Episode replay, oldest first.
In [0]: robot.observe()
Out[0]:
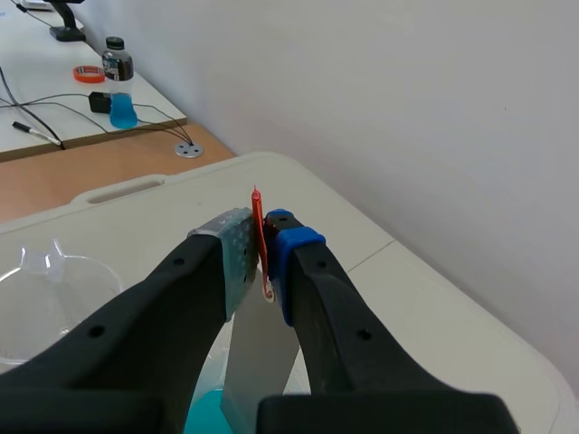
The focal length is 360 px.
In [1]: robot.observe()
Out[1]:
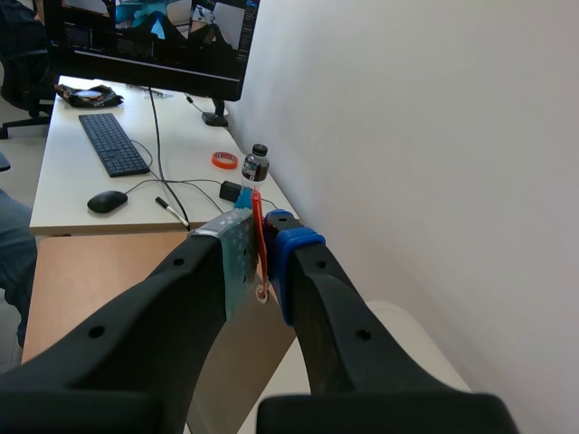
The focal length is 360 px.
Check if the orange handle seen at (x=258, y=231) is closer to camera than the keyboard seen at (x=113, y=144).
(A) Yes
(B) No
A
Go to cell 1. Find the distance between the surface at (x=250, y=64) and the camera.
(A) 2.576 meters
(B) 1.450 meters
B
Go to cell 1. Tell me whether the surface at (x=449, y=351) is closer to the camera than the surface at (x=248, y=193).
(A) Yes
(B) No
A
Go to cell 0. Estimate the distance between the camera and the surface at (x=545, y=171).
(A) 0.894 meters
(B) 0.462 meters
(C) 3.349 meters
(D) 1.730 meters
B
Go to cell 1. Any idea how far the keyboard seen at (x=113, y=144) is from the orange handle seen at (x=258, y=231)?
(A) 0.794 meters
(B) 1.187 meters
B
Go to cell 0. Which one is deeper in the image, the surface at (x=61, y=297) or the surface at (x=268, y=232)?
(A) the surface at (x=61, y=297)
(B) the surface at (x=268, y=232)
A
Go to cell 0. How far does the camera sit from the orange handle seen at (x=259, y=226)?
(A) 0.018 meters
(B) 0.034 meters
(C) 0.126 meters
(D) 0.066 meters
C
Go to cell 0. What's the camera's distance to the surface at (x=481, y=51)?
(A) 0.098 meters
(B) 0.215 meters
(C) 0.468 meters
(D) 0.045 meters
C
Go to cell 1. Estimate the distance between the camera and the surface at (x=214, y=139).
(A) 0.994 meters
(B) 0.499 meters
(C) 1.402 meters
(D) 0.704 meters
C
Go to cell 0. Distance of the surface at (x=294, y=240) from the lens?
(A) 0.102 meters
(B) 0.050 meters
A
